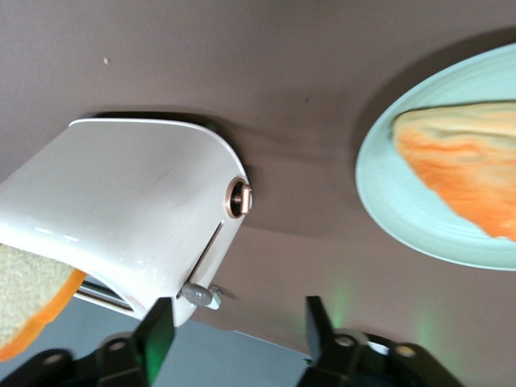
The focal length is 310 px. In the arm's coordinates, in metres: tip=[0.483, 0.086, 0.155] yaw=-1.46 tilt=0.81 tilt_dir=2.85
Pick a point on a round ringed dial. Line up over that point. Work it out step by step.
Round ringed dial: pixel (239, 197)
Going straight down, the gripper lands at: (323, 120)
Offset right in the picture ≈ -0.061 m
Offset up in the picture ≈ -0.074 m
Picture right, in the arm's axes = (cos(yaw), sin(yaw)) = (cos(-1.46), sin(-1.46)) = (0.111, -0.994)
Picture up, in the arm's axes = (-sin(yaw), cos(yaw)) = (0.994, 0.111)
Move = offset right * picture right + offset up * picture up = -0.061 * (0.111, -0.994) + (-0.074) * (0.994, 0.111) = (-0.080, 0.052) m
Goal = tip + move = (0.483, 0.086) + (-0.080, 0.052) = (0.403, 0.138) m
Length of the move = sqrt((-0.080)^2 + 0.052^2) = 0.095 m
Lined up before moving (within 0.02 m)? 0.095 >= 0.02, so no
